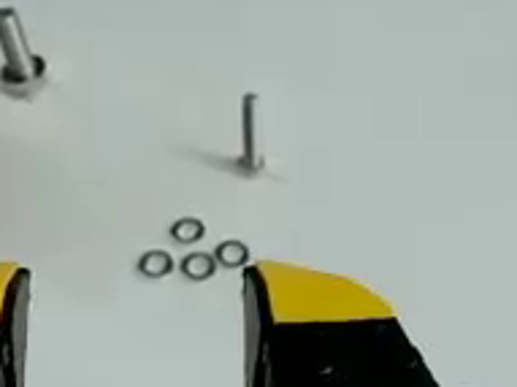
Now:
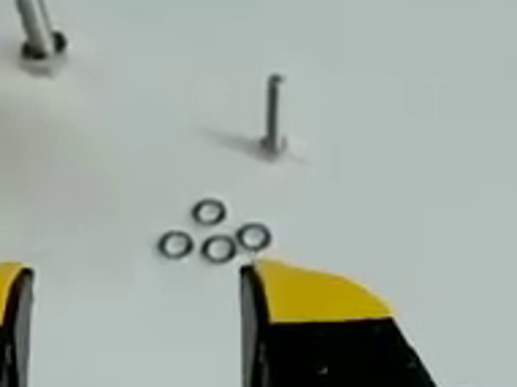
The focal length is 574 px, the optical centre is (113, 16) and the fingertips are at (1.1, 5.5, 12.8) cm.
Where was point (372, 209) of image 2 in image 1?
[350, 222]
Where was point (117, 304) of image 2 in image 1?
[102, 319]
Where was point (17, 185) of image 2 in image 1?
[0, 207]
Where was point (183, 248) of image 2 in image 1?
[162, 266]
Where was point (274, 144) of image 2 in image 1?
[251, 162]
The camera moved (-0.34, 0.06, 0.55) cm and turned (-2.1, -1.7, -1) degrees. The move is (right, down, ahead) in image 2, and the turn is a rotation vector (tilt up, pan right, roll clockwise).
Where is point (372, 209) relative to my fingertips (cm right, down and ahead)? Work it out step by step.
In image 1: (350, 222)
Lens distortion: too large to triangulate
Estimated depth: about 28.1 cm
Right of the camera: about 14.2 cm
Down from the camera: about 10.7 cm
Offset = (right, down, depth) - fingertips = (14.2, 10.7, 28.1) - (1.1, 5.5, 12.8) = (13.1, 5.2, 15.3) cm
If I closed now, would that point be between the fingertips? no
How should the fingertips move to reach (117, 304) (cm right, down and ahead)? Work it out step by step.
In image 1: (102, 319)
Lens distortion: too large to triangulate
Estimated depth: about 26.8 cm
Right of the camera: about 0.2 cm
Down from the camera: about 14.8 cm
Offset = (right, down, depth) - fingertips = (0.2, 14.8, 26.8) - (1.1, 5.5, 12.8) = (-0.9, 9.3, 14.0) cm
If I closed now, would that point be between the fingertips? no
